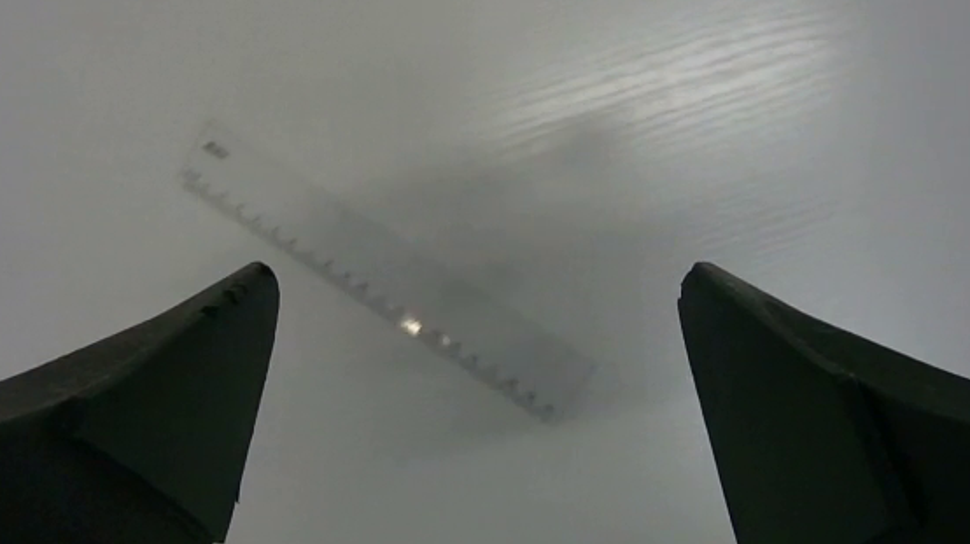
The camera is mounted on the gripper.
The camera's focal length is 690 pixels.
Operator: What gripper opening do I need for the ruler near (503, 348)? Answer in a sentence.
Robot: My estimate is 1.4 inches.
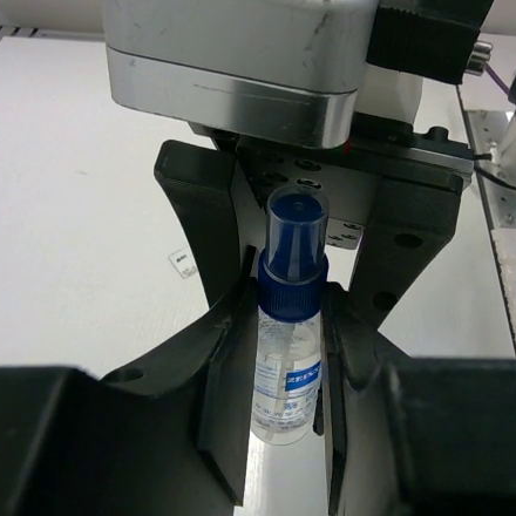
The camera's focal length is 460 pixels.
Operator: What gripper opening do I need for the blue cap near (293, 264)? Answer in a sentence.
Robot: My estimate is 0.7 inches.
